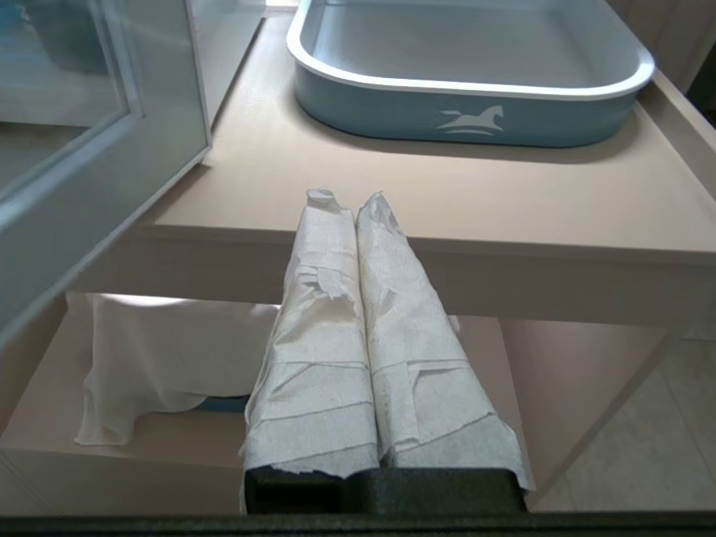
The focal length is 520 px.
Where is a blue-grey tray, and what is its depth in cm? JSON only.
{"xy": [473, 64], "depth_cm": 59.5}
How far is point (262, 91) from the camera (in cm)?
54.9
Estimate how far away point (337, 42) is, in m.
0.631
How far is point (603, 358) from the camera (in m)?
0.590
